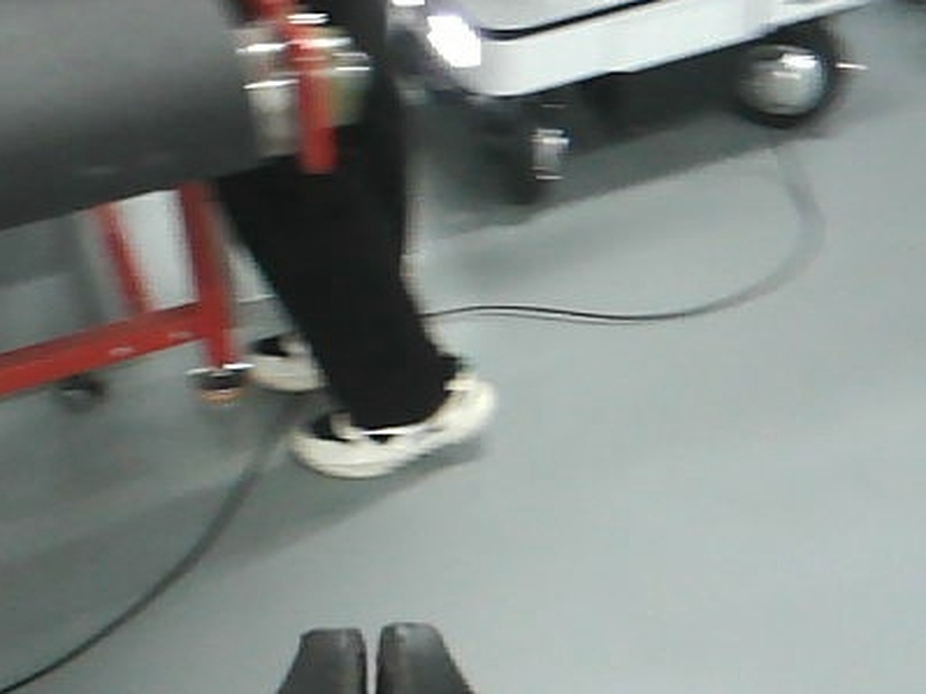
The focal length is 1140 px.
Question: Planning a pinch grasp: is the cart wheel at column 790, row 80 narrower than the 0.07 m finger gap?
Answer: no

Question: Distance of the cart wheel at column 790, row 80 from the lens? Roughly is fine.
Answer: around 2.0 m

